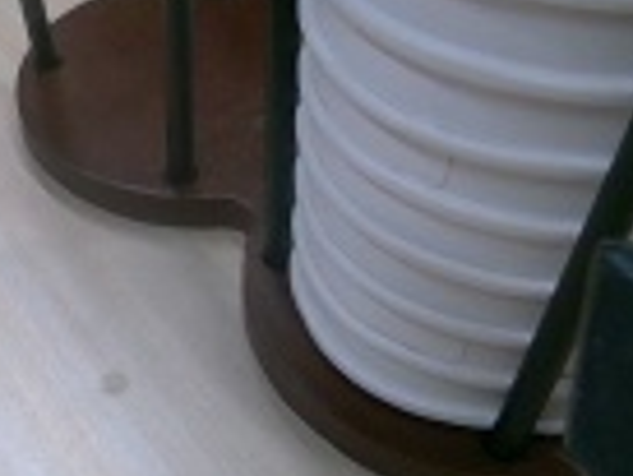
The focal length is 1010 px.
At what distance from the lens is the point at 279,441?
215mm

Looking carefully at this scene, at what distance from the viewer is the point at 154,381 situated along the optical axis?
0.224 m

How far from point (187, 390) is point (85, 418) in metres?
0.023

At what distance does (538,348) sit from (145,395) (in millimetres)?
86

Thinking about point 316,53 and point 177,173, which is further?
point 177,173

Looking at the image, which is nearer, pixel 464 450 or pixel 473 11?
pixel 473 11

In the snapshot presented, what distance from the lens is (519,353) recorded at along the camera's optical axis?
189mm

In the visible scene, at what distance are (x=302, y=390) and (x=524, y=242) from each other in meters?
0.065

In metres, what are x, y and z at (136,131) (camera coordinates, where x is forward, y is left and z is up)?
(0.267, 0.049, 0.029)

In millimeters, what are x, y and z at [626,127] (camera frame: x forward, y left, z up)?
(146, -40, 15)

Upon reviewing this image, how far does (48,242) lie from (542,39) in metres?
0.149

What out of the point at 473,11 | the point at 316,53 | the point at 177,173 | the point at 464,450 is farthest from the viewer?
the point at 177,173

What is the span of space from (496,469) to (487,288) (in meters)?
0.044

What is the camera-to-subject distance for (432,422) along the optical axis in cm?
20.7

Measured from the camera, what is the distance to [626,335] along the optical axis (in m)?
0.098

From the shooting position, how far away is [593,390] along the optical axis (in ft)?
0.342

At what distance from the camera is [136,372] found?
0.225 metres

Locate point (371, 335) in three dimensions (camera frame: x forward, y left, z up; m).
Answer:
(0.200, -0.010, -0.019)

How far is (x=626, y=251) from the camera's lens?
4.01 inches

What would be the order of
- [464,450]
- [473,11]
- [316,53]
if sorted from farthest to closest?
[464,450] > [316,53] > [473,11]

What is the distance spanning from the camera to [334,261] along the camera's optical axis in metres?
0.199

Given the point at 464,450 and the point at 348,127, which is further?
the point at 464,450

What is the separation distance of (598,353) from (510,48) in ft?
0.186
